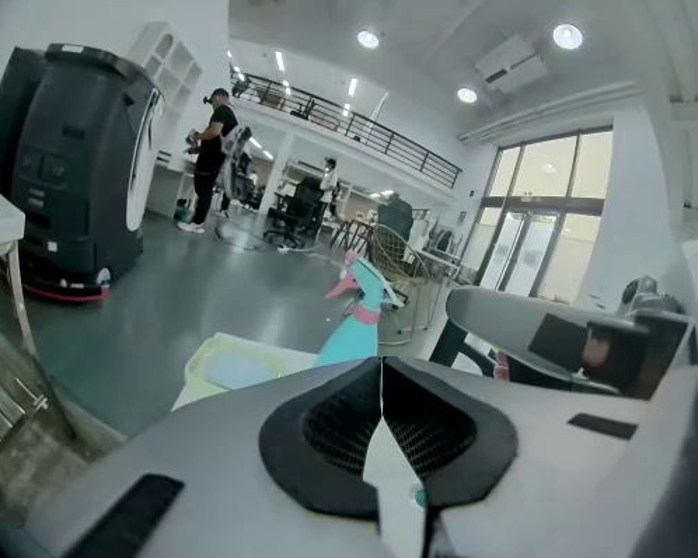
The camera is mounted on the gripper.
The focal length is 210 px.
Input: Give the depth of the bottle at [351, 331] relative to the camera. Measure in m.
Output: 0.26m.
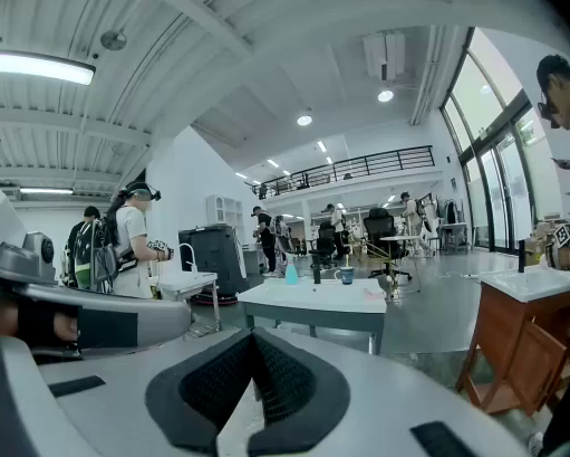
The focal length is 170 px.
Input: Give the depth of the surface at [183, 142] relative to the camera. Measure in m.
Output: 2.93m.
